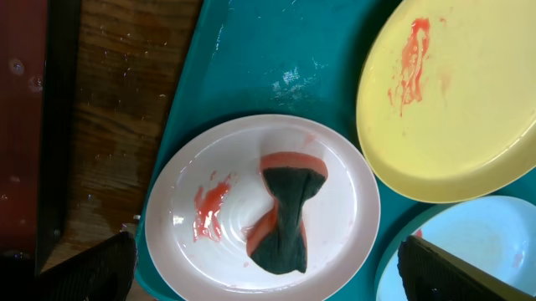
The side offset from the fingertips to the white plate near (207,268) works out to 2.1in left.
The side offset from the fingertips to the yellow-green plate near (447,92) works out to 5.6in right.
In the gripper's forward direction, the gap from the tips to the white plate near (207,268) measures 3.9in.
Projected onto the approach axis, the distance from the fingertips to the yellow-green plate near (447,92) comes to 5.7in.
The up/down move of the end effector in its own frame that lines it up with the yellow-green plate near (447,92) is 0.8in up.
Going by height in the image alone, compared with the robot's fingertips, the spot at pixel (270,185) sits higher.
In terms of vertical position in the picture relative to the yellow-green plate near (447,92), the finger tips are further down.
